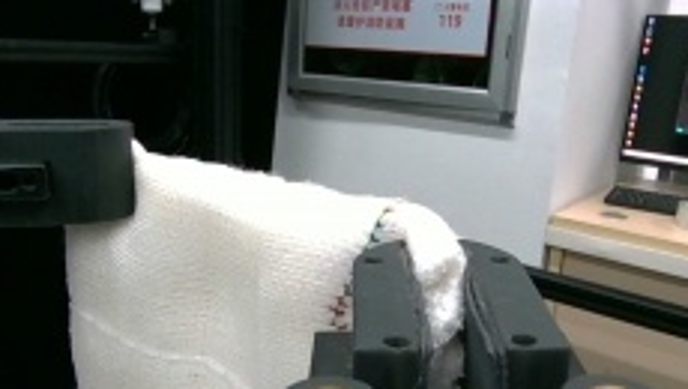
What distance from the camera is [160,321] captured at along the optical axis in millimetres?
172

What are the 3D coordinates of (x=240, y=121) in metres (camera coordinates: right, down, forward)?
(-0.232, -0.163, 1.505)

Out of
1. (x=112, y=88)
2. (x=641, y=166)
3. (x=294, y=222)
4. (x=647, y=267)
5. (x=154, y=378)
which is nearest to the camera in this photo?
(x=294, y=222)

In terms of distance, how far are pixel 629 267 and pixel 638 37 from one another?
0.63m

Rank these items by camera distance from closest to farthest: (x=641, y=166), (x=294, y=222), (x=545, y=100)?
(x=294, y=222) < (x=545, y=100) < (x=641, y=166)

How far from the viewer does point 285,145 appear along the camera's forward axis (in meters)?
1.79

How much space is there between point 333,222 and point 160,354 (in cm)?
7.3

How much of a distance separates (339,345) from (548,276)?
102.0 centimetres

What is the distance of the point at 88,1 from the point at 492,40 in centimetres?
83.3

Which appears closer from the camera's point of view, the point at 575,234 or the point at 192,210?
the point at 192,210

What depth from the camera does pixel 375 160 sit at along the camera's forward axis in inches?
63.00

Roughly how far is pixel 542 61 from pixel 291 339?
1275mm

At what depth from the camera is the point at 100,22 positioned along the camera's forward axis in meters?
1.42

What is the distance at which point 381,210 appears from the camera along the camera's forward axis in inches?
4.94

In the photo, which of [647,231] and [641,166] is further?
[641,166]

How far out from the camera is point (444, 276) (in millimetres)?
103

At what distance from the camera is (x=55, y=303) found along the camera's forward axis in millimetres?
1656

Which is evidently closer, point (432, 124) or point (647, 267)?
point (647, 267)

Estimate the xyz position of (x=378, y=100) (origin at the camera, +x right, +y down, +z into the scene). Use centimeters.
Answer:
(8.4, -22.1, 157.2)

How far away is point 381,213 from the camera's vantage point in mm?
125

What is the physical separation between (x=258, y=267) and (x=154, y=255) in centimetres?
3.5

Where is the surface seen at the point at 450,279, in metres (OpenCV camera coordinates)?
(0.017, 0.014, 0.103)

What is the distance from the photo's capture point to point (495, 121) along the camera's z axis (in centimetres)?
138.4
